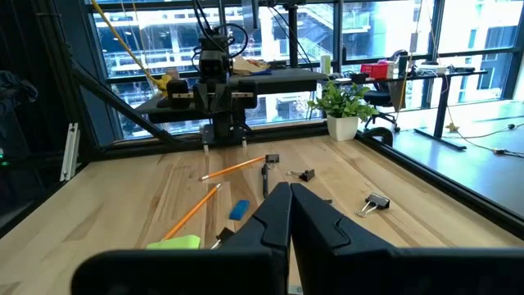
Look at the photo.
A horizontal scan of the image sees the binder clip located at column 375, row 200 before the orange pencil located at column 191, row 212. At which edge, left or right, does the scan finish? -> Left
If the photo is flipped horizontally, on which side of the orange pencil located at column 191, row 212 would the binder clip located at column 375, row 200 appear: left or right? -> Left
